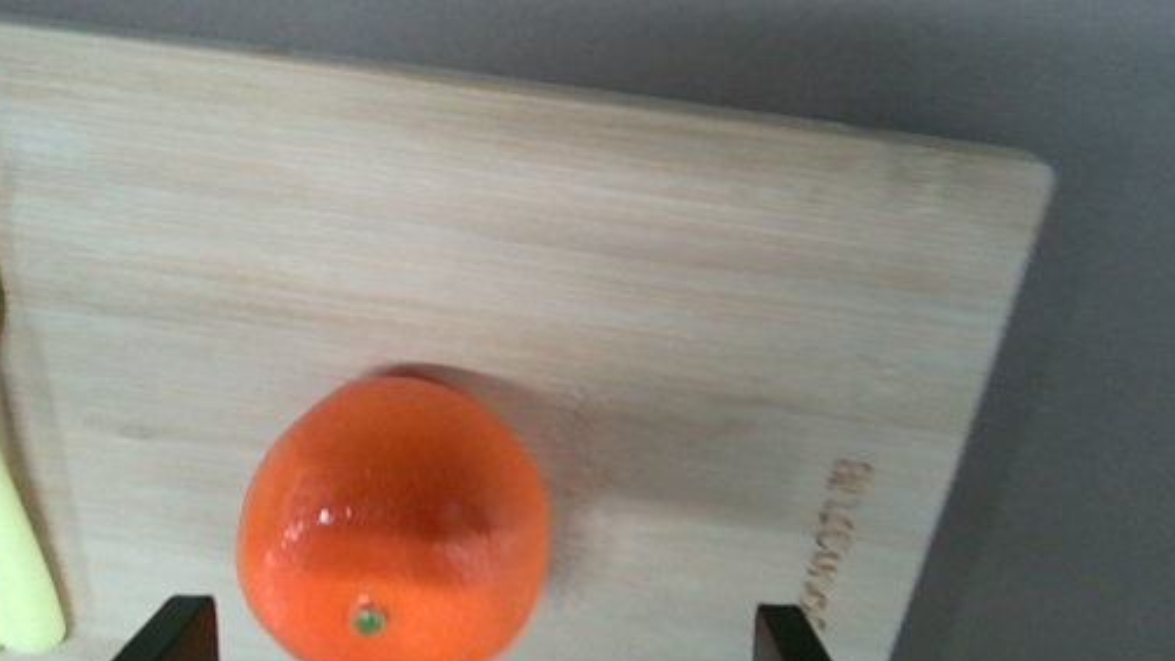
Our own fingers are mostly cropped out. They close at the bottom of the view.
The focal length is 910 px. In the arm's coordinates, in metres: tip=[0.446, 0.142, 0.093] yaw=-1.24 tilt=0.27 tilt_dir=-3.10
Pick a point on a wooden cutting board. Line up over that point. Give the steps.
Wooden cutting board: pixel (732, 317)
Spot straight below the gripper: (514, 511)
Offset right in the picture ~ 0.052 m
Offset up in the picture ~ 0.033 m
Picture right, in the arm's axes = (cos(yaw), sin(yaw)) = (cos(-1.24), sin(-1.24)) = (0.325, -0.946)
Picture up, in the arm's axes = (-sin(yaw), cos(yaw)) = (0.946, 0.325)
Move = offset right * picture right + offset up * picture up = 0.052 * (0.325, -0.946) + 0.033 * (0.946, 0.325) = (0.048, -0.038) m
Target = tip + move = (0.446, 0.142) + (0.048, -0.038) = (0.494, 0.104) m
Distance to move = sqrt(0.048**2 + (-0.038)**2) = 0.061 m
Lined up to begin with (within 0.02 m)? 0.061 >= 0.02, so no
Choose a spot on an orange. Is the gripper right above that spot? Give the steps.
Orange: pixel (392, 516)
Spot straight below the gripper: (514, 511)
Offset right in the picture ~ -0.026 m
Offset up in the picture ~ 0.005 m
Picture right, in the arm's axes = (cos(yaw), sin(yaw)) = (cos(-1.24), sin(-1.24)) = (0.325, -0.946)
Picture up, in the arm's axes = (-sin(yaw), cos(yaw)) = (0.946, 0.325)
Move = offset right * picture right + offset up * picture up = -0.026 * (0.325, -0.946) + 0.005 * (0.946, 0.325) = (-0.004, 0.026) m
Target = tip + move = (0.446, 0.142) + (-0.004, 0.026) = (0.442, 0.168) m
Distance to move = sqrt((-0.004)**2 + 0.026**2) = 0.026 m
Lined up (within 0.02 m)? 0.026 >= 0.02, so no
